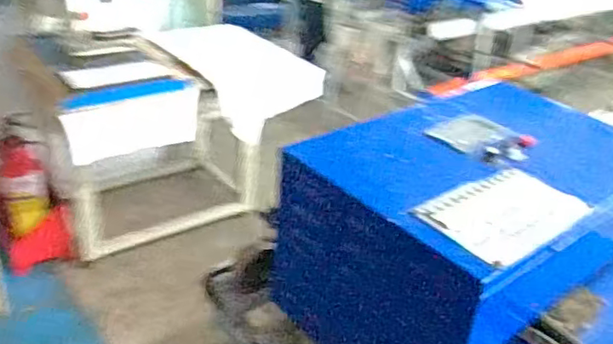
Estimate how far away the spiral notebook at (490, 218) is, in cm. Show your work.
Opposite edges: (410, 211), (592, 208)
True span ≈ 25.2 cm
Apparent span = √((592 − 410)² + (211 − 208)²) = 182 px
Focal length ≈ 570 px
Distance = focal length × true span ÷ apparent span = 570 × 25.2 ÷ 182 = 78.9 cm
